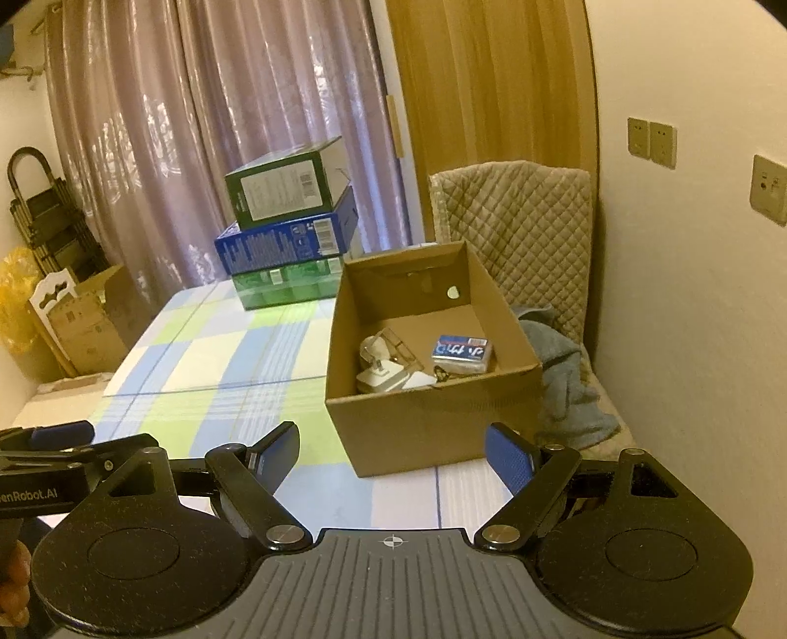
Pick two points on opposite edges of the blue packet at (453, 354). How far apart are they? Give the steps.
Real size ≈ 8.2 cm
Endpoints: (432, 352), (489, 358)
Size in pixels = √((489 - 432)² + (358 - 352)²) = 57 px
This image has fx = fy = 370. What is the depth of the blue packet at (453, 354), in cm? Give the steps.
Depth = focal length × real size / size in pixels = 370 × 8.2 / 57 = 53.2 cm
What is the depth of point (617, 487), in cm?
6.5
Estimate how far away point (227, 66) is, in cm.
118.0
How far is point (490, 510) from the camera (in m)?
0.348
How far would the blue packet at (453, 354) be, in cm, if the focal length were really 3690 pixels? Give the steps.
Depth = focal length × real size / size in pixels = 3690 × 8.2 / 57 = 530.8 cm
